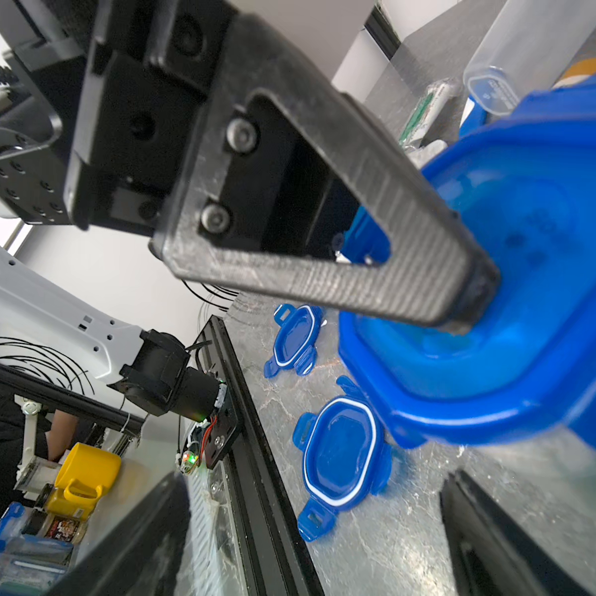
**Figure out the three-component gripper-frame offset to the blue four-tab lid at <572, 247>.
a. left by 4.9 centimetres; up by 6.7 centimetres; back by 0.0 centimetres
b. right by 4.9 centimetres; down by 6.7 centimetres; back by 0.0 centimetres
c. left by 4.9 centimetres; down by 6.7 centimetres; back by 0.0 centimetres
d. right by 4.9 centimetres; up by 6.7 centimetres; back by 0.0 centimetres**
d

